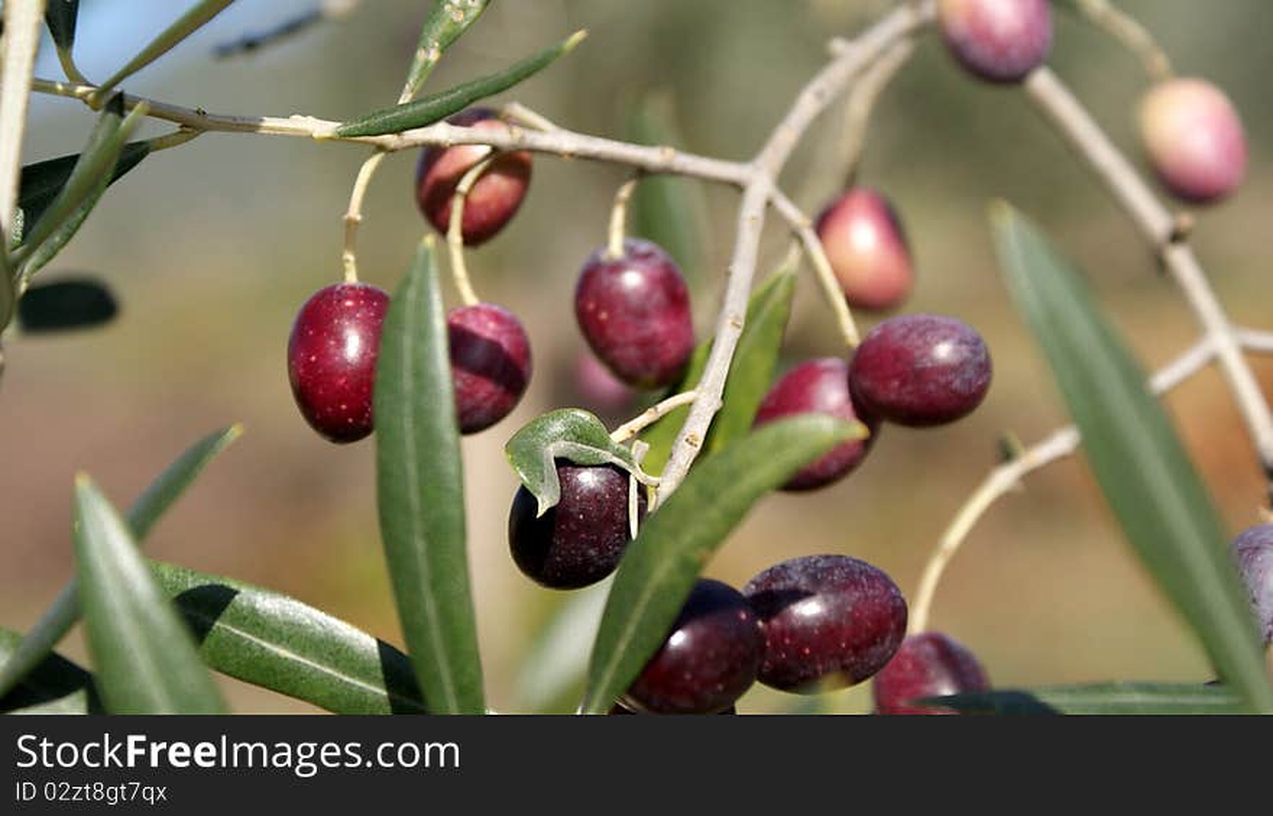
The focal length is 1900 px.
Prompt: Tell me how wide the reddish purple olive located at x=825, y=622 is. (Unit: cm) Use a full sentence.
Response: A grasp on the reddish purple olive located at x=825, y=622 requires a jaw opening of about 1.6 cm.

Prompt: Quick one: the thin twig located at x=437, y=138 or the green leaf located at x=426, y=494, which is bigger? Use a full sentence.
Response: The bigger of the two, the thin twig located at x=437, y=138 or the green leaf located at x=426, y=494, is the thin twig.

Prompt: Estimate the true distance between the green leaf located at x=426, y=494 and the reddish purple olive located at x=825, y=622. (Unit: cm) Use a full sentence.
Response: Between the green leaf located at x=426, y=494 and the reddish purple olive located at x=825, y=622, the distance is 5.3 cm.

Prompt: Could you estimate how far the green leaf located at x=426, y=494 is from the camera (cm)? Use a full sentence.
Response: The green leaf located at x=426, y=494 sits 20.1 cm from the camera.

